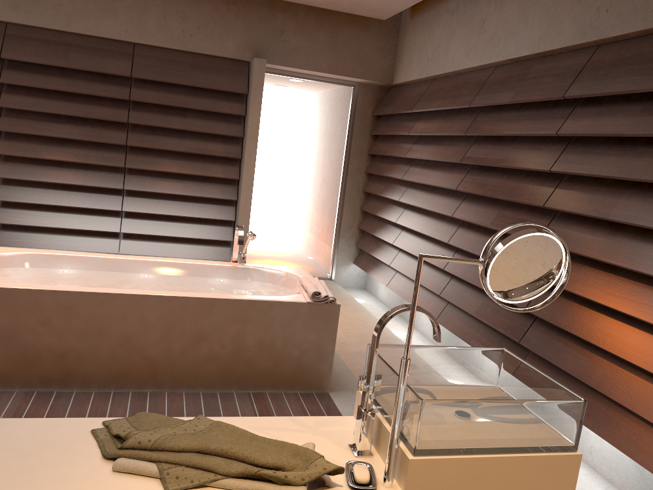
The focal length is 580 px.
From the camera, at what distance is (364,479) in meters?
1.21

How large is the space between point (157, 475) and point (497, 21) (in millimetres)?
3581

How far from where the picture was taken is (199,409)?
9.14ft

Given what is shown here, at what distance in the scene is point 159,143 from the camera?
5.02 meters

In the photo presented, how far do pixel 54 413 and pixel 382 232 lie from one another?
3.37m

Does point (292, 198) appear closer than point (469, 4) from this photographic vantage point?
No

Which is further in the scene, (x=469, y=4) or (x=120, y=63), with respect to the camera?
(x=120, y=63)

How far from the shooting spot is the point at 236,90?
5.08 metres

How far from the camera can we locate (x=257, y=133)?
5.03 m

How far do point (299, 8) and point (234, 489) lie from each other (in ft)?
15.7

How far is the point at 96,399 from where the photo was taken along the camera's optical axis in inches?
109

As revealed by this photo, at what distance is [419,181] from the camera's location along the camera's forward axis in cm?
459

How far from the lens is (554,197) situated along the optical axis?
3035 mm

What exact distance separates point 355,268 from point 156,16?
3018 millimetres

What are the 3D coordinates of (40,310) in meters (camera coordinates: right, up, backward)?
(-1.33, -0.31, -2.72)

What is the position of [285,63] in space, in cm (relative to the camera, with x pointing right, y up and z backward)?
(-37, 163, -523)

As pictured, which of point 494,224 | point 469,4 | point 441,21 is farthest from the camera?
point 441,21

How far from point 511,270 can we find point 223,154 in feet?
14.0

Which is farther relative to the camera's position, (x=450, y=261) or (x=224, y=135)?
(x=224, y=135)

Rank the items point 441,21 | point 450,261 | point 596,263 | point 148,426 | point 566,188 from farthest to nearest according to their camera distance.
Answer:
point 441,21
point 566,188
point 596,263
point 148,426
point 450,261

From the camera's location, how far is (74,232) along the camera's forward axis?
5030 millimetres

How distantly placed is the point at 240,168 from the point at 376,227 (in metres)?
1.39

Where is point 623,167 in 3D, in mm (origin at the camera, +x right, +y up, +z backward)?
(1325, 346, -2586)
